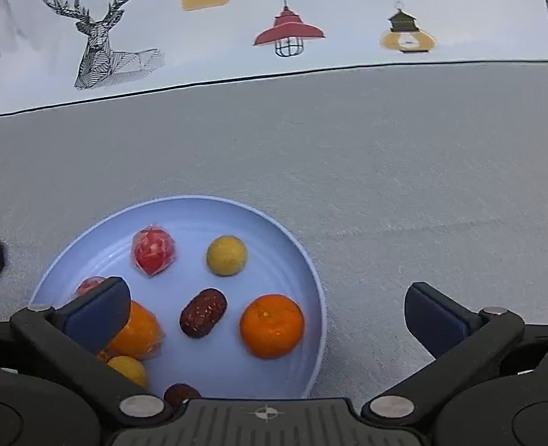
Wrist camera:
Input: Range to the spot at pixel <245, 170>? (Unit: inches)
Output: About 13.7 in.
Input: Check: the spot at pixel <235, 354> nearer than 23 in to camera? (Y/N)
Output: Y
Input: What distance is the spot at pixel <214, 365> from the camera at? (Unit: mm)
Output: 244 mm.
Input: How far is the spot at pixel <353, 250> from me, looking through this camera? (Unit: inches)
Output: That's 11.2 in.
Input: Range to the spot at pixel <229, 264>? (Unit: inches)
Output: That's 10.7 in.
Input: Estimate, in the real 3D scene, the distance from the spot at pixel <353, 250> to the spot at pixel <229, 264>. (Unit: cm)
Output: 8.3 cm
